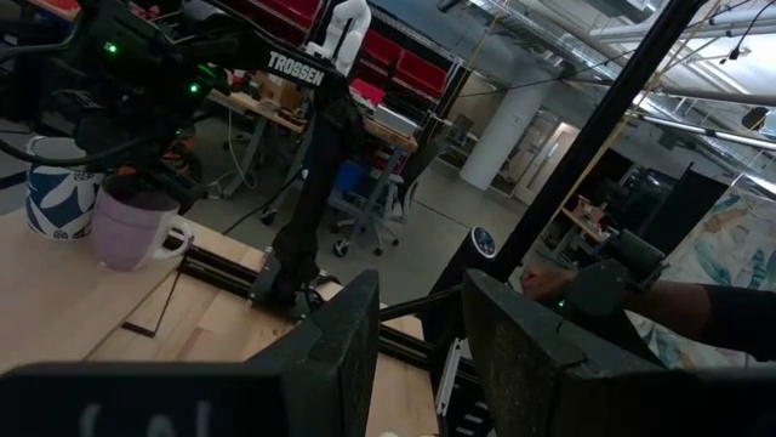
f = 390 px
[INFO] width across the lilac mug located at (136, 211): 10 cm
